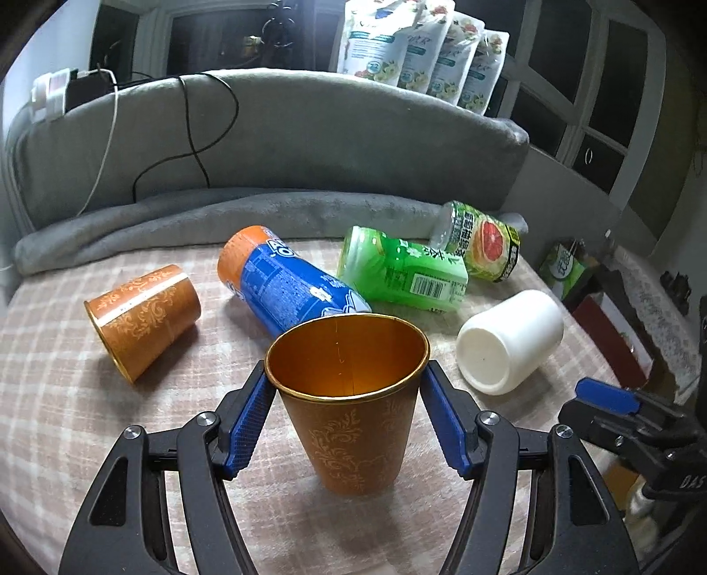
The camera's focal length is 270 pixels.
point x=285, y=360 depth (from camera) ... 12.5 centimetres
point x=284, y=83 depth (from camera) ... 22.4 centimetres
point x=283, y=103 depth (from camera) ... 24.0 centimetres
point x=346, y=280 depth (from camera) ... 22.9 centimetres
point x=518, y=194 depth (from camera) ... 42.4 centimetres
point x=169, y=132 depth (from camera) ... 21.5 centimetres
